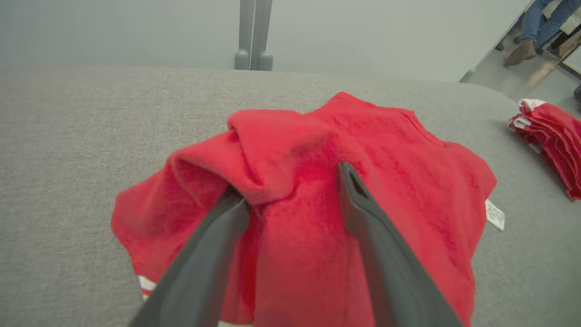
What's the z-distance of the point at (51,136) from the camera?
A: 71.5 cm
B: 36.8 cm
C: 18.9 cm
D: 9.7 cm
-> C
Let me know how far beyond the point at (489,257) the point at (258,61) sits along the viewing direction.
A: 24.9 cm
B: 80.1 cm
C: 13.8 cm
D: 44.6 cm
-> D
Which has more distance from the camera: the point at (129,315) or the point at (176,71)?
A: the point at (129,315)
B: the point at (176,71)
-> B
